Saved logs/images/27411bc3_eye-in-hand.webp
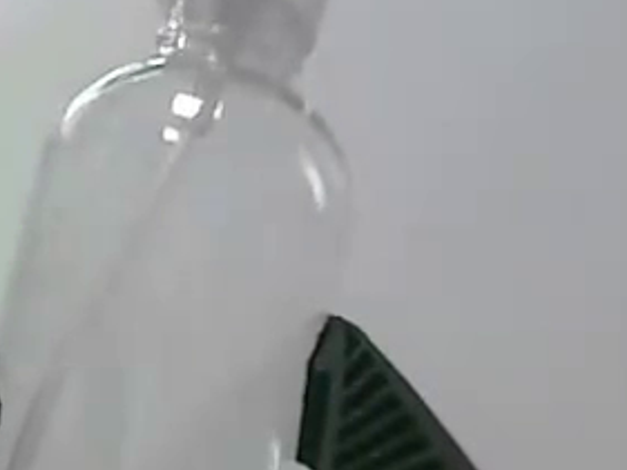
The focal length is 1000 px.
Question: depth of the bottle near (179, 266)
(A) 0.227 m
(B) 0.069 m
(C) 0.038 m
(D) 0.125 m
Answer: (D) 0.125 m

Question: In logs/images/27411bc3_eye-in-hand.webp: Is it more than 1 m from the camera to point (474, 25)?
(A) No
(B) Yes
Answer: (A) No

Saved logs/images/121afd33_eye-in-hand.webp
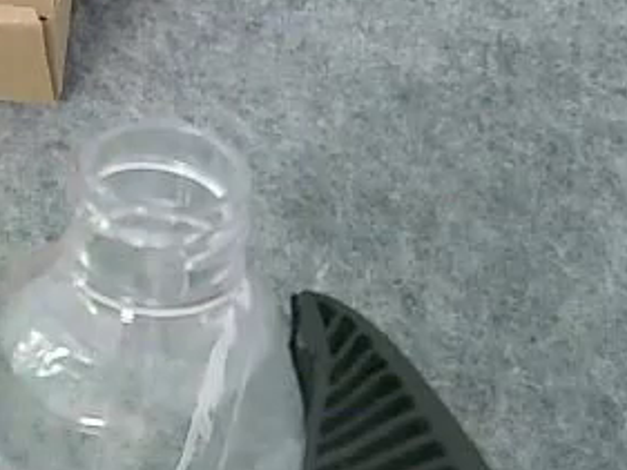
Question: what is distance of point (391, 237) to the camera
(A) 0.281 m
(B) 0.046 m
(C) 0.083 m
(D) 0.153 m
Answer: (A) 0.281 m

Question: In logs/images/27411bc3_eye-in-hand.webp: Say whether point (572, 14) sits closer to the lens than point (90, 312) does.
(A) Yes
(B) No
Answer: (B) No

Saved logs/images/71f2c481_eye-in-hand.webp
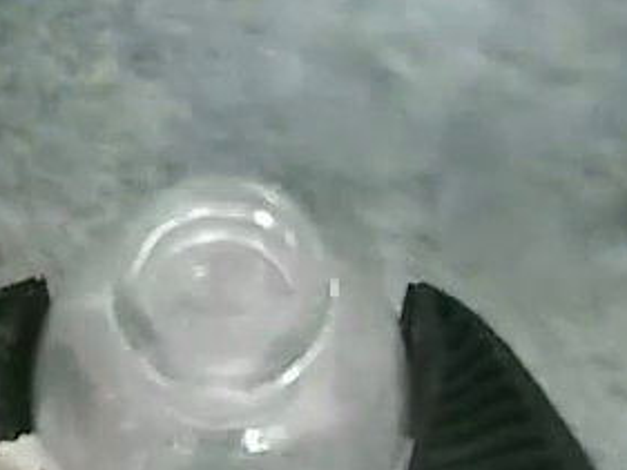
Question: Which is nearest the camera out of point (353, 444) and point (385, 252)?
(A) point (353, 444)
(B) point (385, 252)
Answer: (A) point (353, 444)

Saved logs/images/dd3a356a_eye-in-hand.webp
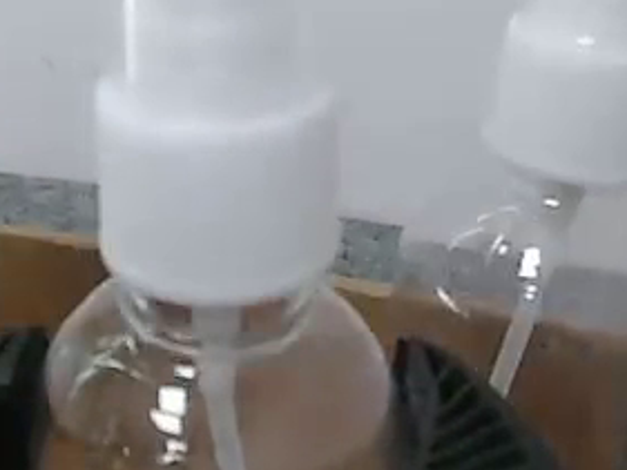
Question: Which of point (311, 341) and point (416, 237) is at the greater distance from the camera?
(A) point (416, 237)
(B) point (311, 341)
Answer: (A) point (416, 237)

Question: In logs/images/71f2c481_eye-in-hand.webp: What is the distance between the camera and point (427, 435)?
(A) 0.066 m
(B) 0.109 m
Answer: (B) 0.109 m

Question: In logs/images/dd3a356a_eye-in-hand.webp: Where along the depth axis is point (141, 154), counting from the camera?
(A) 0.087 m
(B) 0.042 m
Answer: (A) 0.087 m

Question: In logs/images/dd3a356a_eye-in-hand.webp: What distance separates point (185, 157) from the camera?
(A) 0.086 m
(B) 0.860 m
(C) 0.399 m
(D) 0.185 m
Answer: (A) 0.086 m

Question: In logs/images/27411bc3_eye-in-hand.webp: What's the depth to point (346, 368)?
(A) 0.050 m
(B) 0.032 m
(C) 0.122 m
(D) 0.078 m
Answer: (C) 0.122 m

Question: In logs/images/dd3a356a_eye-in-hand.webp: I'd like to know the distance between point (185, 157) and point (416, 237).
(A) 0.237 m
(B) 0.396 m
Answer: (A) 0.237 m

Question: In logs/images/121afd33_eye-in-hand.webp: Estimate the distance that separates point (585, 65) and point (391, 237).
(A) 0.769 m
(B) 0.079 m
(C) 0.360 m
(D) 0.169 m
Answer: (B) 0.079 m

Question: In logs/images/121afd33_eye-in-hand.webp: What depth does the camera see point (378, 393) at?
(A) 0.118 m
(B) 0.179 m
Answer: (A) 0.118 m

